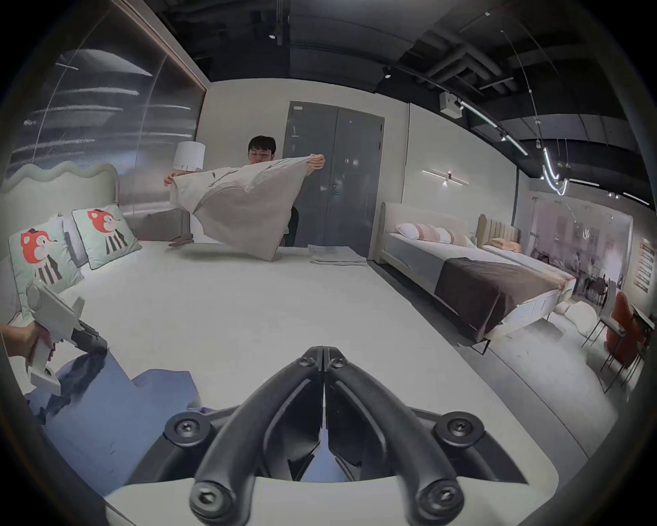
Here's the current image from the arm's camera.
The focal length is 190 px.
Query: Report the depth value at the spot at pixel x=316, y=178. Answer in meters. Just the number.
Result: 2.55
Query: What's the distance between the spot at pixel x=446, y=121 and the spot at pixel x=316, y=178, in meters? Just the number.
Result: 2.71
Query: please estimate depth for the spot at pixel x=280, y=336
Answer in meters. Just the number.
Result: 0.41
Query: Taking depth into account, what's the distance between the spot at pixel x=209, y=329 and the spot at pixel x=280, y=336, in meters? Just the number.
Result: 0.17
